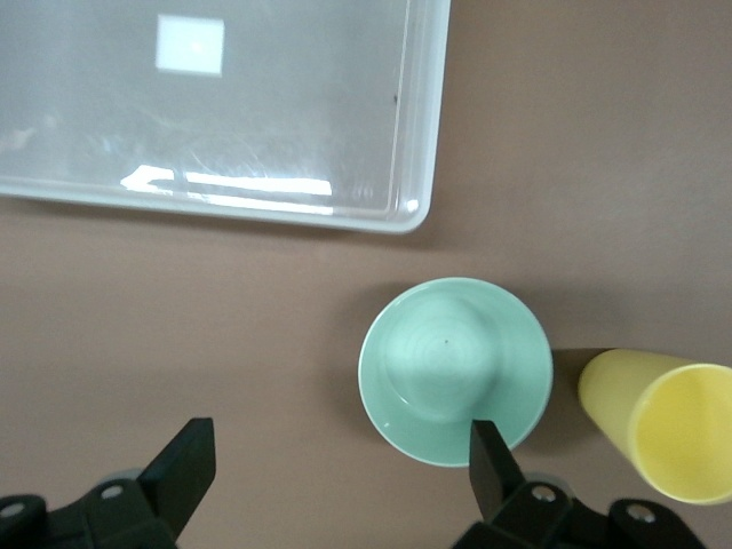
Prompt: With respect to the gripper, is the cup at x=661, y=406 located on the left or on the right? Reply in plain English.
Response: The cup at x=661, y=406 lies to the gripper's right.

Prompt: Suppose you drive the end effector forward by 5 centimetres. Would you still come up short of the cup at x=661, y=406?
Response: yes

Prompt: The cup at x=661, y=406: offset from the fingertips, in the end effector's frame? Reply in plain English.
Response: It's 20.7 centimetres right, 3.5 centimetres down and 13.0 centimetres forward in the gripper's frame.

